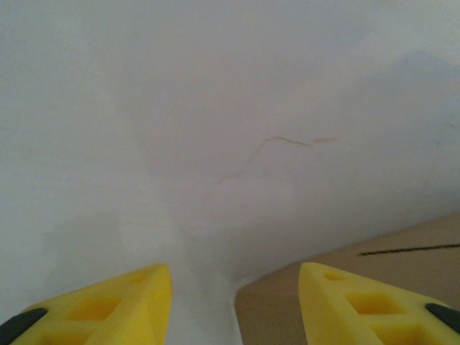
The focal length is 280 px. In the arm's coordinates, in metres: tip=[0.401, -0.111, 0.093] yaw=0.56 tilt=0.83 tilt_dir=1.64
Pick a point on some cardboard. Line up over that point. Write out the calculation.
Cardboard: at (262, 310)
Spot straight below the gripper: (173, 265)
Error right in the picture ≈ 0.041 m
Error up in the picture ≈ -0.022 m
Picture right, in the arm's axes = (cos(yaw), sin(yaw)) = (cos(0.56), sin(0.56)) = (0.847, 0.531)
Picture up, in the arm's axes = (-sin(yaw), cos(yaw)) = (-0.531, 0.847)
Move = error right × picture right + error up × picture up = 0.041 × (0.847, 0.531) + (-0.022) × (-0.531, 0.847) = (0.046, 0.003) m
New position = tip + move = (0.401, -0.111) + (0.046, 0.003) = (0.447, -0.108) m
Distance to move = √(0.046² + 0.003²) = 0.046 m
Lined up before the move (within 0.02 m)? 0.046 ≥ 0.02, so no
